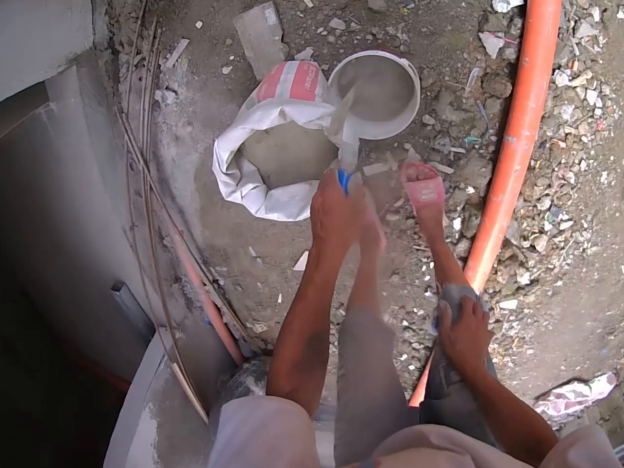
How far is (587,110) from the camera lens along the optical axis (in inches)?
20.66

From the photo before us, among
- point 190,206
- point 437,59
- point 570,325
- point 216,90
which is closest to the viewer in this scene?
point 437,59

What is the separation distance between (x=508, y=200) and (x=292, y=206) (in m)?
0.550

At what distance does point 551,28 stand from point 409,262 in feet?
2.713

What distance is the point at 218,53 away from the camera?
2.186 feet

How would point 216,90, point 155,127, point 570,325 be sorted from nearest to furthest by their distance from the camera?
point 216,90 < point 155,127 < point 570,325

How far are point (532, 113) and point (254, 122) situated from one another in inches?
23.80

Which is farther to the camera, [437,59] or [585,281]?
[585,281]

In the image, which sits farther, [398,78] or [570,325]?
[570,325]

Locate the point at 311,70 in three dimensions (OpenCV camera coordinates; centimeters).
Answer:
(-1.7, -36.8, 60.8)

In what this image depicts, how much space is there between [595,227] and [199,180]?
139.1 centimetres

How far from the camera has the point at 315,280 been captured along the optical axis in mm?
389

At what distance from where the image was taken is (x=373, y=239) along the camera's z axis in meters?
0.772

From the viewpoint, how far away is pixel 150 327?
109.2 centimetres

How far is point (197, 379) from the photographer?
3.654 ft

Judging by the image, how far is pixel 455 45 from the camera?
21.31 inches

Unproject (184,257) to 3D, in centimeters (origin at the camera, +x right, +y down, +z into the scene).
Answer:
(-51.0, 9.1, 110.5)

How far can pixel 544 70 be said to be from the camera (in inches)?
17.25

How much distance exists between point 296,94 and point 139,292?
925mm

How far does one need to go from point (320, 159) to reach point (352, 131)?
0.243m

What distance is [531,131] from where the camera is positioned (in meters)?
0.531

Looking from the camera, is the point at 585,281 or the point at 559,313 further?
the point at 559,313

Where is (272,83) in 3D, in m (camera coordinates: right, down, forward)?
(-0.097, -0.315, 0.576)
